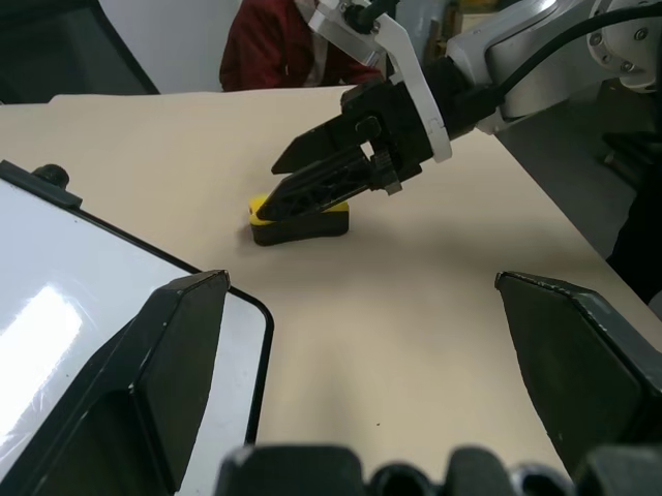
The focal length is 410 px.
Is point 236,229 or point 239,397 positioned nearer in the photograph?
point 239,397

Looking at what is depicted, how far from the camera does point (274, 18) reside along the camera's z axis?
35.35 inches

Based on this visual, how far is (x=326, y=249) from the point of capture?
26.6 centimetres

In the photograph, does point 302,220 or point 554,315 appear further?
point 302,220

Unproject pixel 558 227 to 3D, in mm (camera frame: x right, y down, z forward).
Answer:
(162, -16, 289)

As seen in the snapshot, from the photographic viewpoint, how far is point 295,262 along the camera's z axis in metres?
0.256

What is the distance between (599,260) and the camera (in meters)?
0.271

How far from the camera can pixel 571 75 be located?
0.735 feet

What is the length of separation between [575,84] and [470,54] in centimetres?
6.1

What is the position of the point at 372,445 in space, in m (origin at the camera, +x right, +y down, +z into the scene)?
(0.018, 0.083, 0.172)

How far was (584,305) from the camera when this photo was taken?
0.072 metres

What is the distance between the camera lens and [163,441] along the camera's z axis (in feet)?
0.210

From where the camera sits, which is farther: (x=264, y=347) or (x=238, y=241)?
(x=238, y=241)

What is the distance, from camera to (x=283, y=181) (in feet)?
0.807

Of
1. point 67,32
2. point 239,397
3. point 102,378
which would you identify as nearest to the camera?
point 102,378

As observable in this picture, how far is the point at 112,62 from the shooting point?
31.74 inches

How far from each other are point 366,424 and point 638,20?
0.761ft

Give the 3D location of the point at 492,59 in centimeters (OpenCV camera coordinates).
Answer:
(9.2, -10.9, 23.1)

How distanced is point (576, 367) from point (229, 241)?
9.11 inches

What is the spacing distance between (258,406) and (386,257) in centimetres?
12.8

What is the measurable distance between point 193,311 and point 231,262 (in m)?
0.181

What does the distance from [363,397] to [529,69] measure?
0.617ft

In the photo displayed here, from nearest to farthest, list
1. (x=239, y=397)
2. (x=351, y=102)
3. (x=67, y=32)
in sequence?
(x=239, y=397), (x=351, y=102), (x=67, y=32)
